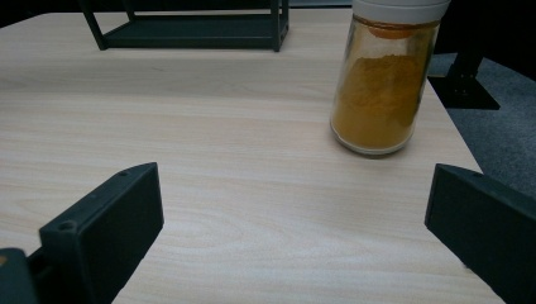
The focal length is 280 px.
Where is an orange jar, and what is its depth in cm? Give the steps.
Pixel: (386, 76)
Edges: (343, 65), (424, 80)
Size in the image = √((424 − 343)² + (80 − 65)²) = 82 px
Real size ≈ 5.0 cm
Depth = focal length × real size ÷ size in the image = 280 × 5.0 ÷ 82 = 17.1 cm
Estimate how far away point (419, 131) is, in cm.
21.9
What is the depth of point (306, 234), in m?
0.154
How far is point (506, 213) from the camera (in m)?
0.064
